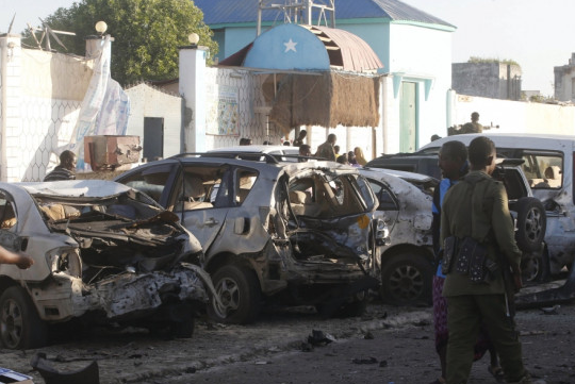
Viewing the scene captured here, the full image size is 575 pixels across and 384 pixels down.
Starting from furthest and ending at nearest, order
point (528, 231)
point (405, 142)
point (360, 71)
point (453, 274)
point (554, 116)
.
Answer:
point (554, 116) → point (405, 142) → point (360, 71) → point (528, 231) → point (453, 274)

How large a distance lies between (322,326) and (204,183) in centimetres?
208

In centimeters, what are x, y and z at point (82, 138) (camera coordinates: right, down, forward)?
(-426, -111, 2243)

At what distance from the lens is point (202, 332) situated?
10.9 meters

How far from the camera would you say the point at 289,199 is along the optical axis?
37.4 feet

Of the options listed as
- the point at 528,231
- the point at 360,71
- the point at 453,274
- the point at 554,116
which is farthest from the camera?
the point at 554,116

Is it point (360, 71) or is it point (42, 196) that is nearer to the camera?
point (42, 196)

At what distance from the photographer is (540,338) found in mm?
10682

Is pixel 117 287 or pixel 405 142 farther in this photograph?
pixel 405 142

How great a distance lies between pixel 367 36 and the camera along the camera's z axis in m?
41.9

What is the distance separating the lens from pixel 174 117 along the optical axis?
24.8 meters

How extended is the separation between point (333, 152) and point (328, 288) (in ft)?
25.6

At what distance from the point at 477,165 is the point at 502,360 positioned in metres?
1.32

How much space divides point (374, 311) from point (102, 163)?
9.80m

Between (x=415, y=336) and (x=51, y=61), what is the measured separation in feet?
43.8

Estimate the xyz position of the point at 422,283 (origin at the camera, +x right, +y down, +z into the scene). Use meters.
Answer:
(1.60, 1.09, 12.91)

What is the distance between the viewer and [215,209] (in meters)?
11.6

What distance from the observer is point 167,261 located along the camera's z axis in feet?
33.9

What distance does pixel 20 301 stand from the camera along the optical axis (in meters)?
9.61

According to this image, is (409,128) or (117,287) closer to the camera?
(117,287)

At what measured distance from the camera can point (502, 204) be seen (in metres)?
7.14

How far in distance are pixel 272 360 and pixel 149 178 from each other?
352 cm

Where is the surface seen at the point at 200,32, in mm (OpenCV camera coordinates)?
(-3683, -6775, 46086)
